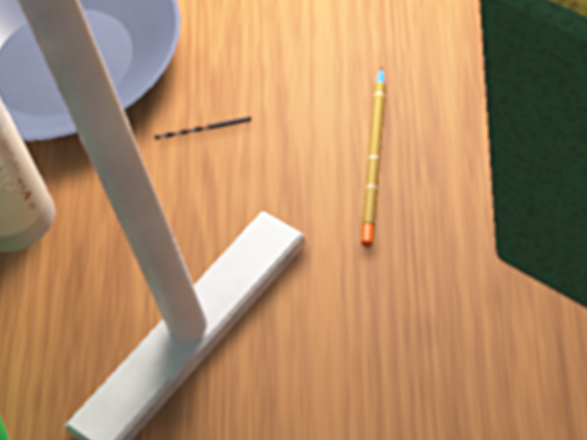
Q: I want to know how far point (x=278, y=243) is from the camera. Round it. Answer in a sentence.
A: Its depth is about 74 centimetres.
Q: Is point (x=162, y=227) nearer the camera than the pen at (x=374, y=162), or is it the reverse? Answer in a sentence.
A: Point (x=162, y=227) is closest.
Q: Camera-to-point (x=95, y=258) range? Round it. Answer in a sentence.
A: I'd estimate 76 centimetres.
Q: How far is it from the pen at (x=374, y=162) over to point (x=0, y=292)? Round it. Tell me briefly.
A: Estimated: 22 centimetres.
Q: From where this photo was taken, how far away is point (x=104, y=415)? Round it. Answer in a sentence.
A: Its depth is about 69 centimetres.
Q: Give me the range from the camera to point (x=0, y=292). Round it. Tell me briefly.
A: Depth: 76 centimetres.
